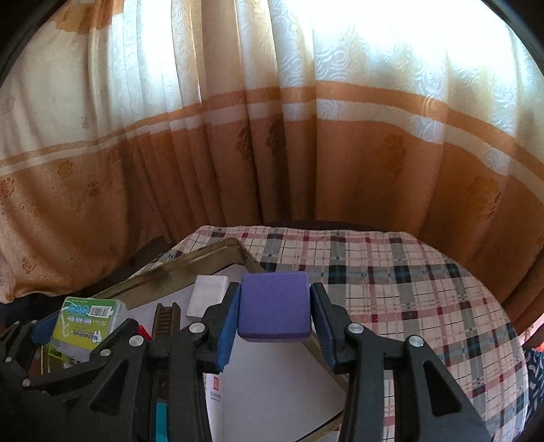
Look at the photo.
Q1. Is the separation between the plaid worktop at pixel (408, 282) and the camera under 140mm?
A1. No

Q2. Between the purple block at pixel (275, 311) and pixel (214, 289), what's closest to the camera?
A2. The purple block at pixel (275, 311)

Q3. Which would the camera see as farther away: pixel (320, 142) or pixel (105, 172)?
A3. Pixel (105, 172)

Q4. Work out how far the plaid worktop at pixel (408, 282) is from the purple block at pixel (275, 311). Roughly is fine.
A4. 184mm

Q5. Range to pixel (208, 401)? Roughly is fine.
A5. 101mm

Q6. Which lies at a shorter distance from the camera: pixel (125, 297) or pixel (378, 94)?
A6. Pixel (125, 297)

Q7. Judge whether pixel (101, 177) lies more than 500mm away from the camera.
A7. Yes

